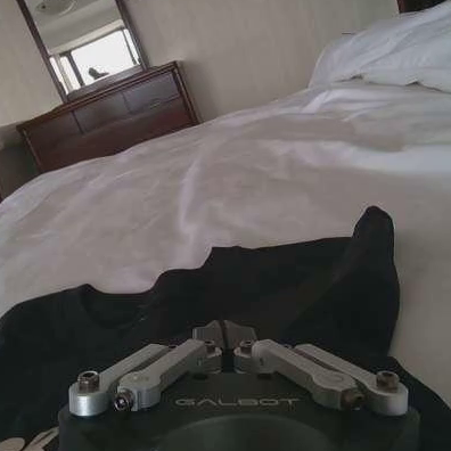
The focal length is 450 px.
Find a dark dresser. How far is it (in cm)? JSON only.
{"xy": [148, 106], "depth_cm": 291.9}
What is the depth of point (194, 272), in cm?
42.1
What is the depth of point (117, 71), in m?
3.253
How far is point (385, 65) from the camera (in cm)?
88.0
